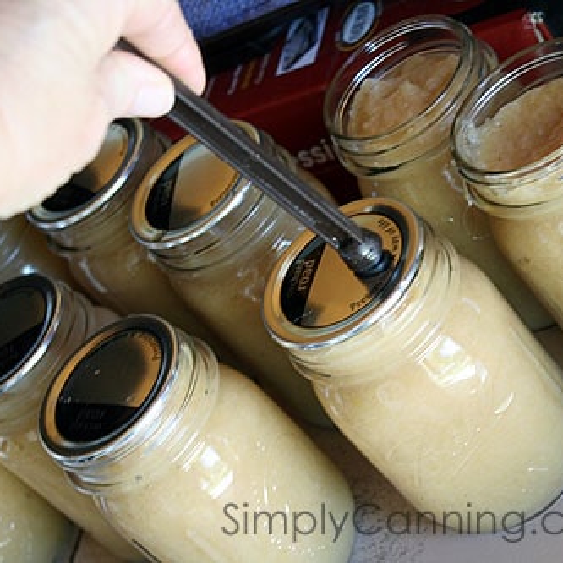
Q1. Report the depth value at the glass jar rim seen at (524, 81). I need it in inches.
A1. 23.0

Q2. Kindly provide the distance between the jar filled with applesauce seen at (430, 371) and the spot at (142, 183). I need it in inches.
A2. 6.2

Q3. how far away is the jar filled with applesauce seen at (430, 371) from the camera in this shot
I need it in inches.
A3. 21.6

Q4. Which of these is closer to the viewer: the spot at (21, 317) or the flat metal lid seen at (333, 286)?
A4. flat metal lid seen at (333, 286)

